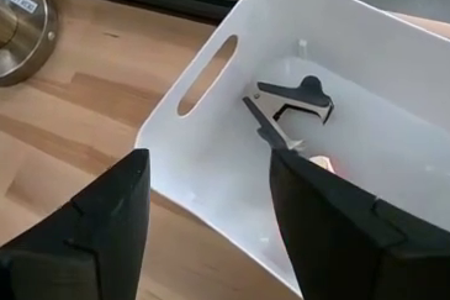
The distance between the lens and the white tray near (443, 132) is 0.235 meters.
The side of the gripper that the white tray near (443, 132) is on is the right.
